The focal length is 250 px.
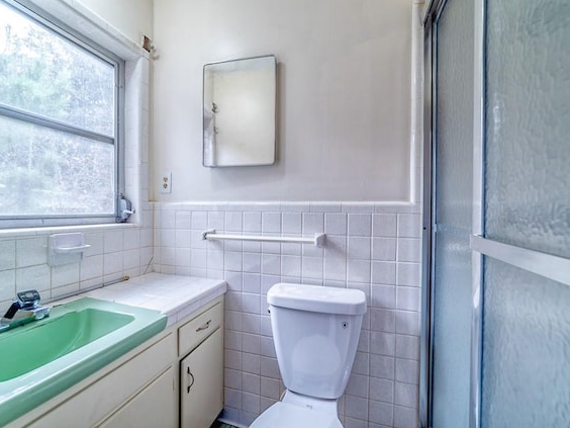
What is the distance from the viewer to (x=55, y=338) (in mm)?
968

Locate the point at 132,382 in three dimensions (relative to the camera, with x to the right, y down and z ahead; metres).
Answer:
(-0.52, 0.58, 0.86)

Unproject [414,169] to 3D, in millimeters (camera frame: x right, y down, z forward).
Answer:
(618, -211, 1194)

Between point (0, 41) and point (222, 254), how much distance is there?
4.23 feet

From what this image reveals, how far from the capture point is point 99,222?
4.61ft

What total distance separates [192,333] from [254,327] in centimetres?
35

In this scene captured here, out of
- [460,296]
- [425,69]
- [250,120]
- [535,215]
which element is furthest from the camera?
[250,120]

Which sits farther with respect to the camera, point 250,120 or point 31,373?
point 250,120

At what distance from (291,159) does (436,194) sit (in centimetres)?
73

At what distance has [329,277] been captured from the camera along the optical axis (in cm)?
129

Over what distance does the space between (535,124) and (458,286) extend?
613 millimetres

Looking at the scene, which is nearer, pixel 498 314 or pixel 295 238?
pixel 498 314

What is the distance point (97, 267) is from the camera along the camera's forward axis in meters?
1.29

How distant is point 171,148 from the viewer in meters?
1.59

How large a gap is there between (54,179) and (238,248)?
934 mm

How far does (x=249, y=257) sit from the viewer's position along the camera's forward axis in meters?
1.42

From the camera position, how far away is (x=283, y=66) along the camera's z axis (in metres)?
1.38

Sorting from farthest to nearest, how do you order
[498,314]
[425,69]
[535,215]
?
[425,69], [498,314], [535,215]

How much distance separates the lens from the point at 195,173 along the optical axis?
1544 mm

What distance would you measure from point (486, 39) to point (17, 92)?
169 cm

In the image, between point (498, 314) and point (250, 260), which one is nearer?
point (498, 314)

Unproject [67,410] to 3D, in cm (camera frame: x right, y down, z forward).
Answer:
(-56, 51, 66)

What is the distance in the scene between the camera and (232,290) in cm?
144
